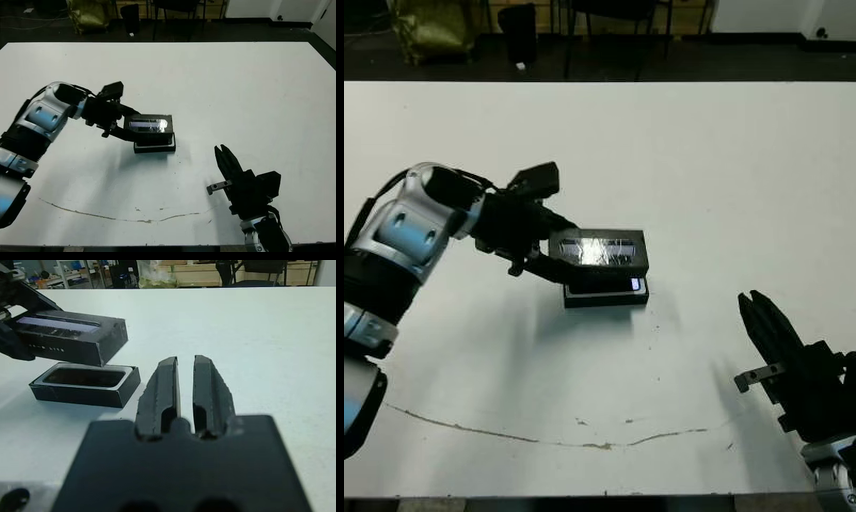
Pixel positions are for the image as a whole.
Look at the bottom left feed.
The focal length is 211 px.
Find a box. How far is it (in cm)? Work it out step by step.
Pixel: (83, 386)
Endpoints: (31, 382), (136, 387)
Apparent size = √((136 - 31)² + (387 - 382)²) = 105 px
True size ≈ 11.2 cm
Depth = focal length × true size / apparent size = 211 × 11.2 / 105 = 22.5 cm
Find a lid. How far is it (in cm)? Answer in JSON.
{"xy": [68, 337], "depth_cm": 19.5}
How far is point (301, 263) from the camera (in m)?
2.49
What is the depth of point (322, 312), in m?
0.43
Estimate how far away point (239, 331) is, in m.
0.38
